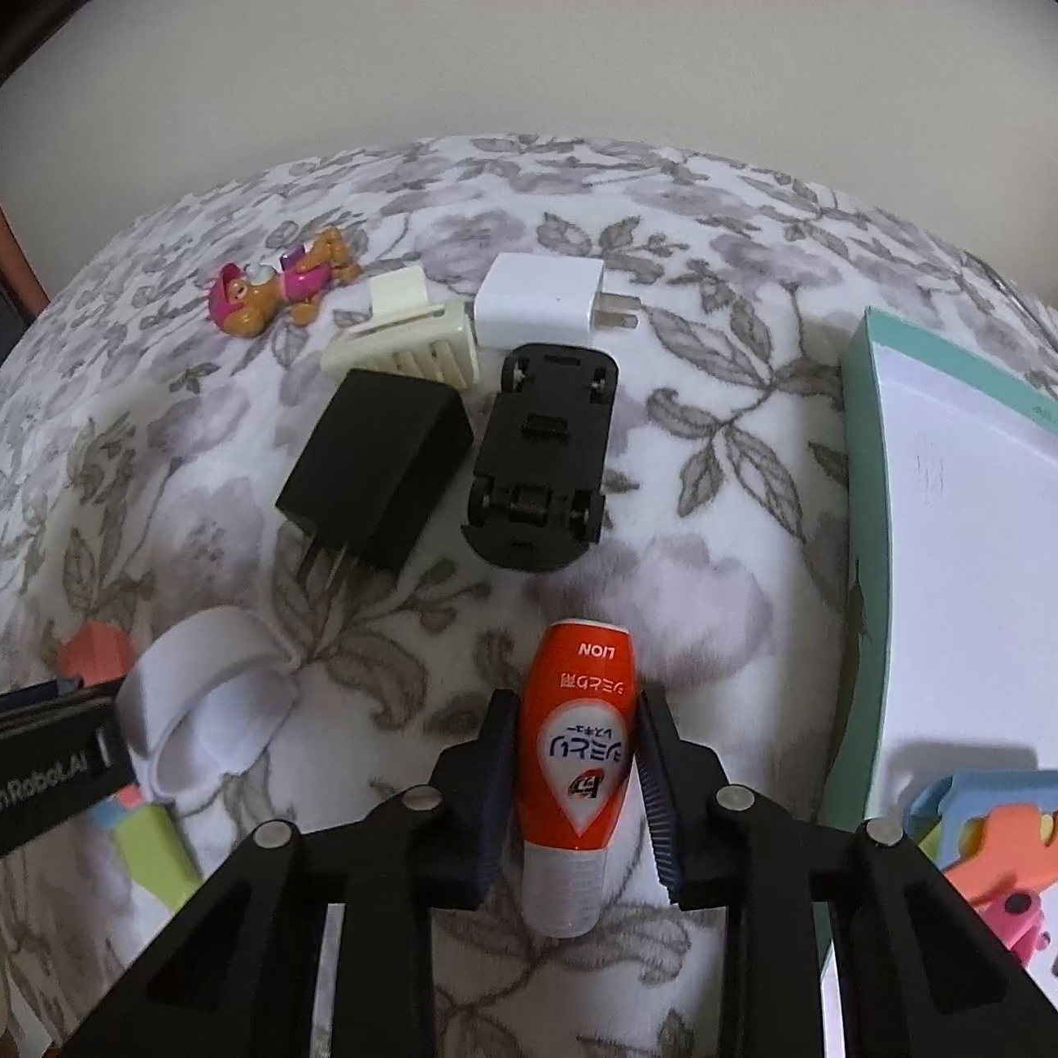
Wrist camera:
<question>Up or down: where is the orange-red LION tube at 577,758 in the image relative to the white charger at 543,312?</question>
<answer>down</answer>
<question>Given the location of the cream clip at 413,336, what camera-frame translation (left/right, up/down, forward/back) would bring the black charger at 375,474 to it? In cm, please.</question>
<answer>right by 0.1 cm; up by 4.9 cm; forward by 1.8 cm</answer>
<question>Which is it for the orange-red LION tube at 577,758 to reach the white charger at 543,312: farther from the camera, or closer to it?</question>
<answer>farther</answer>
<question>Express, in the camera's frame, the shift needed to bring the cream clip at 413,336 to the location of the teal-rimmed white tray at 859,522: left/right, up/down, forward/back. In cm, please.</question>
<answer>right by 13.7 cm; down by 6.0 cm; back by 1.0 cm</answer>
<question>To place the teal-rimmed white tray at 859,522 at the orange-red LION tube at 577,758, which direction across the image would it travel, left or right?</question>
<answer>left</answer>
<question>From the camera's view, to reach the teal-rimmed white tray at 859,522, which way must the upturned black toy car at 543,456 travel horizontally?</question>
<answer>right</answer>
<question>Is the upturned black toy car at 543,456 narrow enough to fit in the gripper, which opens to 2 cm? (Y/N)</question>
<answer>N</answer>
